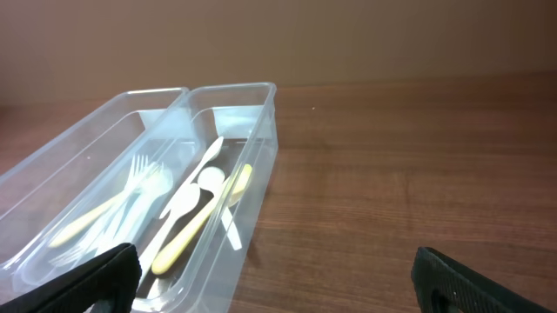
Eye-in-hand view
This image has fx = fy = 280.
The broad white spoon at (211, 152) right of the gripper?

nope

Is the separation between the container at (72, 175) and the tool tip below 87 cm?

yep

how much further forward from the gripper tips to the broad white spoon at (211, 152)
Use cm. Number only.

32.5

